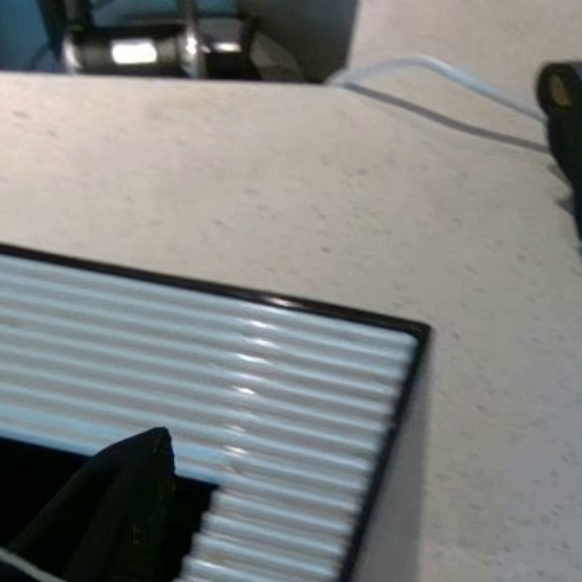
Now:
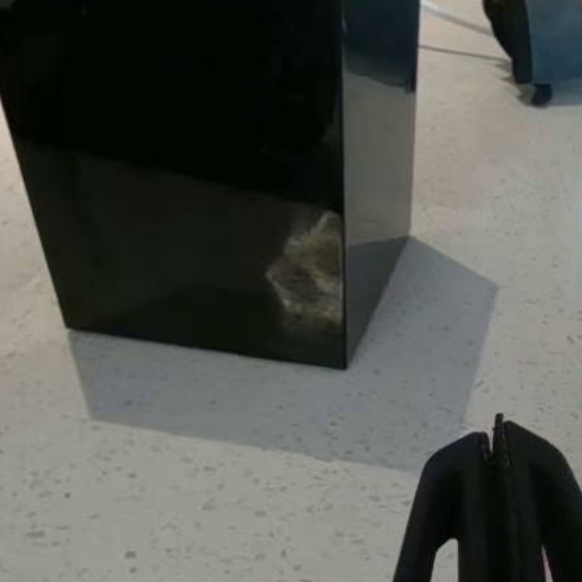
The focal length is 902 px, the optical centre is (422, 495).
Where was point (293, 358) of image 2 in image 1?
out of view
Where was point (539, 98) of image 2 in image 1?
out of view
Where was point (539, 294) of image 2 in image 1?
out of view
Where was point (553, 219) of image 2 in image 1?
out of view
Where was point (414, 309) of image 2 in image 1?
out of view
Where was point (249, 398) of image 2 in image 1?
out of view
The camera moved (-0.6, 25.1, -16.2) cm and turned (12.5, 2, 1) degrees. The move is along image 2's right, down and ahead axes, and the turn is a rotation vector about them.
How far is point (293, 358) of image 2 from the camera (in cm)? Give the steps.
Match in image 1: out of view, so can't triangulate
Depth by eye ≈ 37.7 cm
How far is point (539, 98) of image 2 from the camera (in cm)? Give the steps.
Match in image 1: out of view, so can't triangulate
Depth by eye ≈ 60.4 cm
